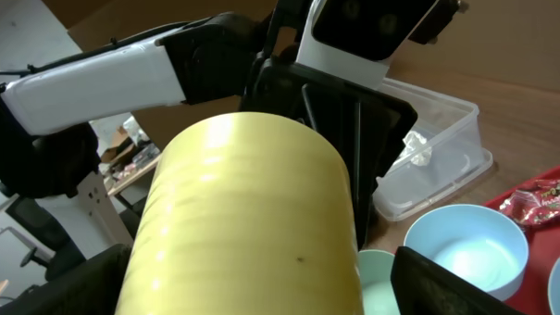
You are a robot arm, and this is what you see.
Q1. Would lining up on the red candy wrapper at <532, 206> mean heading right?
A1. Yes.

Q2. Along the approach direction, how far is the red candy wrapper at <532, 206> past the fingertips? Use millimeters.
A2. 226 mm.

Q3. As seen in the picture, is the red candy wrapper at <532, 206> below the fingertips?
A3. No.

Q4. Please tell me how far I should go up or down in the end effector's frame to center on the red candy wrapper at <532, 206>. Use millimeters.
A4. 137 mm down.

